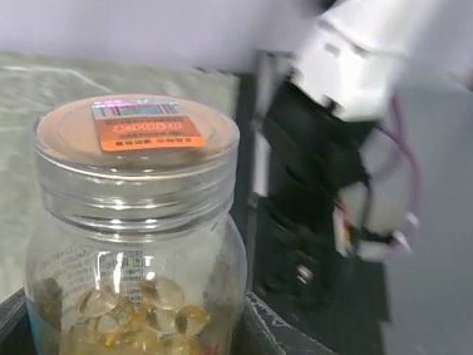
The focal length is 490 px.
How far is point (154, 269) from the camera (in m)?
0.096
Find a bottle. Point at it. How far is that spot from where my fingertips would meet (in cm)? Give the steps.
Where the fingertips would meet: at (144, 293), depth ≈ 14.9 cm
Bottle: at (136, 281), depth ≈ 9.6 cm
Forward = object depth - fingertip depth = 9.6 - 14.9 = -5.3 cm
Right of the fingertips ≈ 0.0 cm
Down from the fingertips ≈ -0.9 cm
Distance = √(forward² + right² + down²) = √((-5.3)² + 0.0² + (-0.9)²) = 5.4 cm
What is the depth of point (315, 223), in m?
0.462
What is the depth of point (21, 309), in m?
0.116
